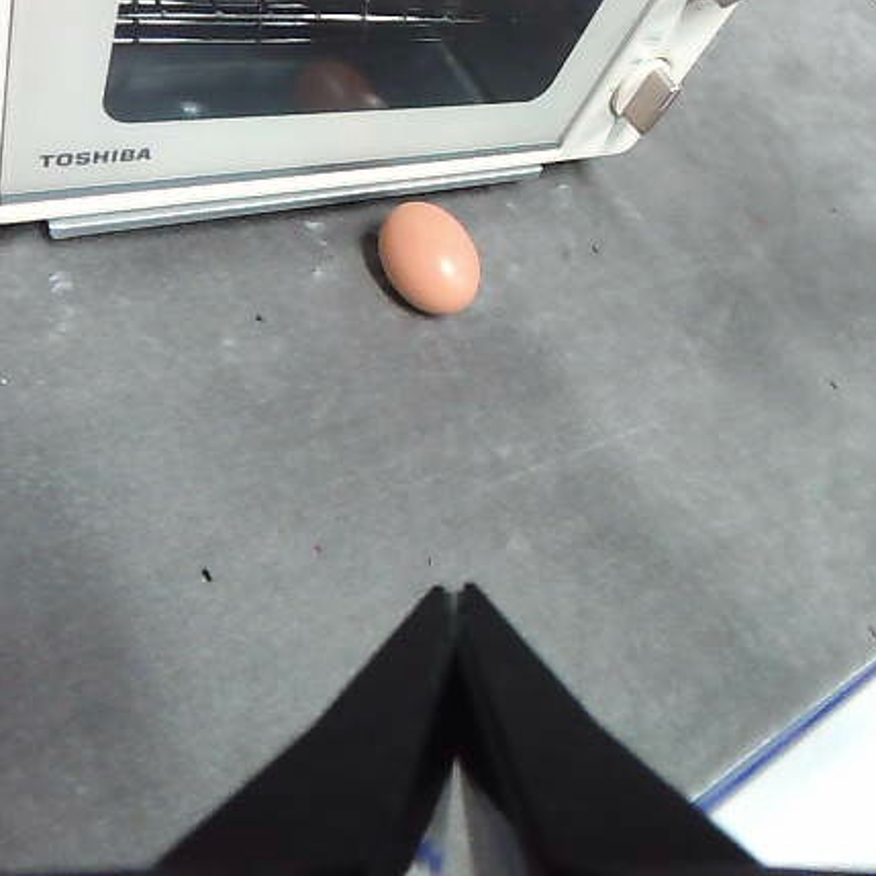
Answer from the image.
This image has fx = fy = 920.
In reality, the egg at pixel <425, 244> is 4.6 centimeters wide.
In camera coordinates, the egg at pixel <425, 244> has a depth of 42.8 centimeters.
